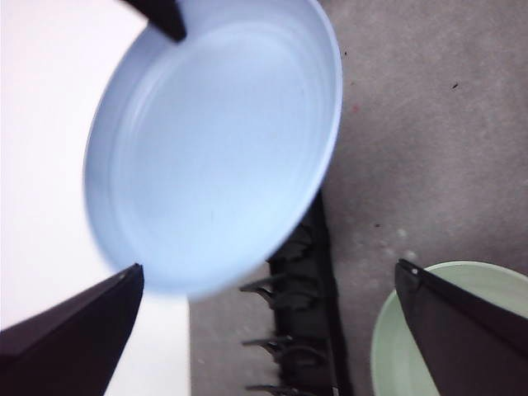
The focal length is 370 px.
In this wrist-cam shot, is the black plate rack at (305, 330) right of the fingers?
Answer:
Yes.
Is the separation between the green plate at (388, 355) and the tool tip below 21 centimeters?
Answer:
No.
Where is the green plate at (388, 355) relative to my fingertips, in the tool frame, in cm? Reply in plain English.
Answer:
In the end effector's own frame, reaching the green plate at (388, 355) takes a move of 11.7 centimeters to the right, 20.4 centimeters down and 17.9 centimeters forward.
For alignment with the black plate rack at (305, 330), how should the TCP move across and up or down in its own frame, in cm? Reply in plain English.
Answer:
In the end effector's frame, pointing the fingers straight at the black plate rack at (305, 330) calls for a shift of 4.4 centimeters to the right and 24.9 centimeters down.
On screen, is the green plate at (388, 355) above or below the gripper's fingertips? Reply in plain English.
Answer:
In the image, the green plate at (388, 355) is below the gripper's fingertips.
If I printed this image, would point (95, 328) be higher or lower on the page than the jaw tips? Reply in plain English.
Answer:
In the image, point (95, 328) appears lower than the jaw tips.
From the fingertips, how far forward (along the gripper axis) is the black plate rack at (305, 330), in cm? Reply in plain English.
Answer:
The approach-axis offset between the TCP and the black plate rack at (305, 330) is 27.0 centimeters.
